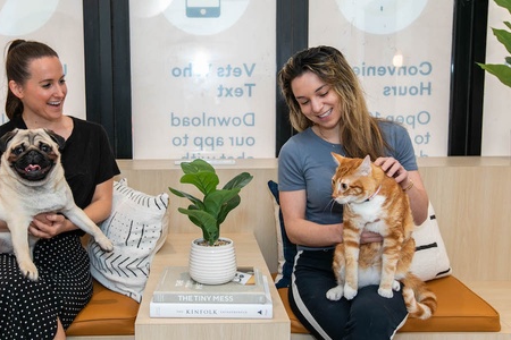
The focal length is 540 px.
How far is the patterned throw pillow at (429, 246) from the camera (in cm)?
245.5
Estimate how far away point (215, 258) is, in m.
1.839
